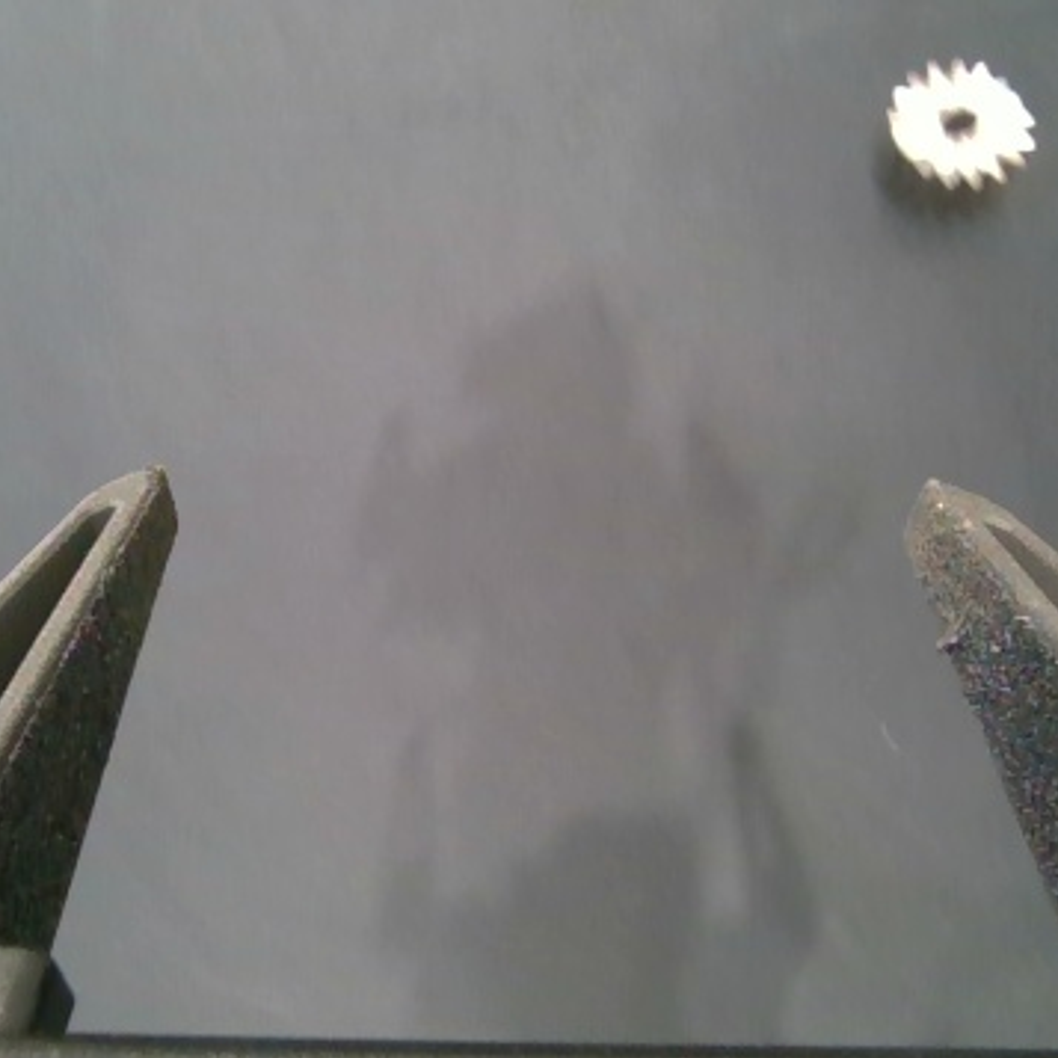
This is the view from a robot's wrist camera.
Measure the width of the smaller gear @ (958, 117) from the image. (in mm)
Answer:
45 mm
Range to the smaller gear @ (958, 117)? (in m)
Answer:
It's about 0.316 m away.
